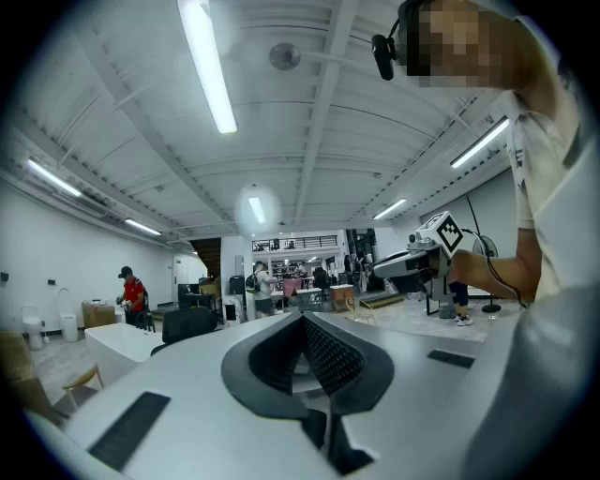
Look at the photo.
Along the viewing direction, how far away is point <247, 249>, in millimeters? 4250
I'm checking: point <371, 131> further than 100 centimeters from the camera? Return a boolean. True
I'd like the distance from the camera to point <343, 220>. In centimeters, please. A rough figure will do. 468
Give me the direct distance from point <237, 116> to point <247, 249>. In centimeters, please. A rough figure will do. 361
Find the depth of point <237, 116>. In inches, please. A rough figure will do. 47
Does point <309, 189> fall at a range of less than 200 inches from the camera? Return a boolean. True
